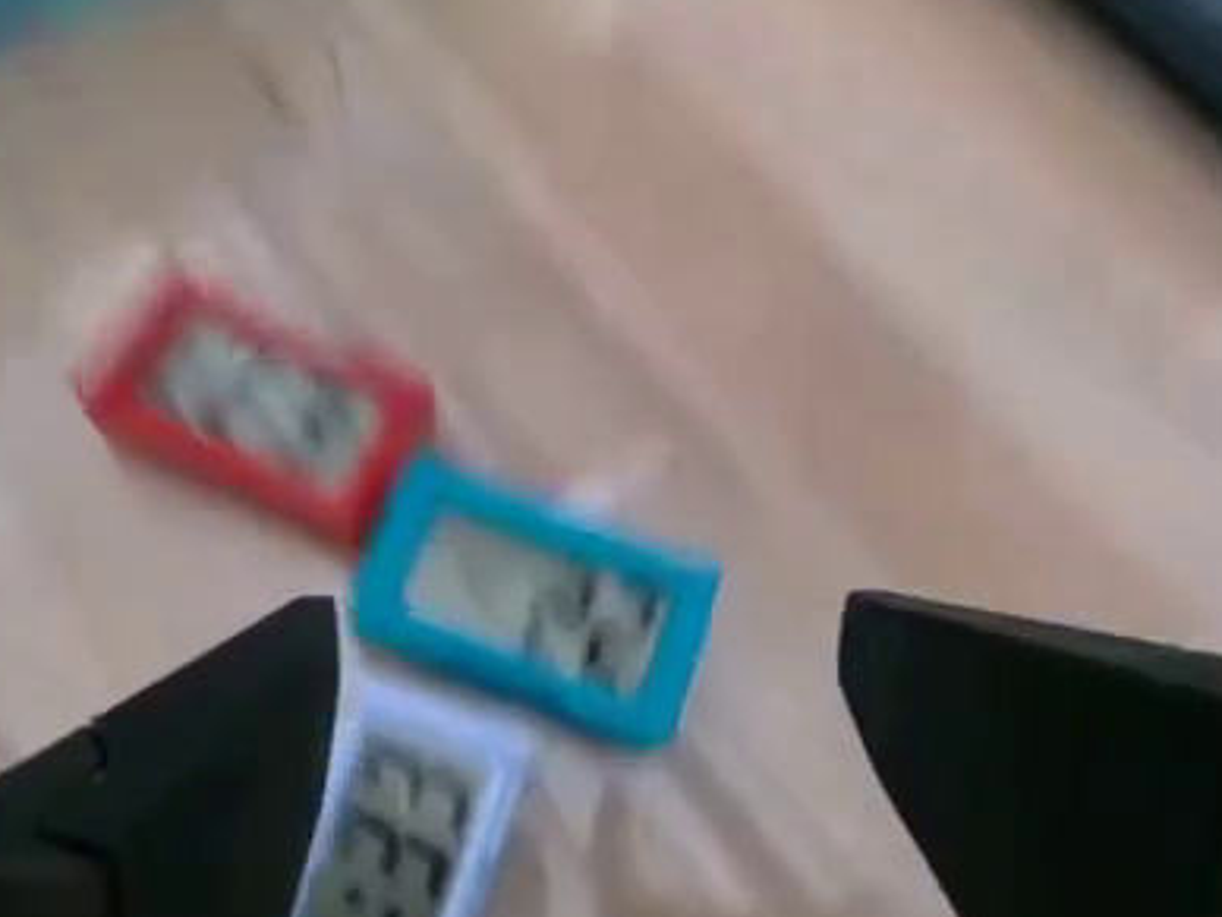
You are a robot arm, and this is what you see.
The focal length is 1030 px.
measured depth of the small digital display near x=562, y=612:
18.9 cm
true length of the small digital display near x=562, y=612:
4.6 cm
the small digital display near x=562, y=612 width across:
2.0 cm
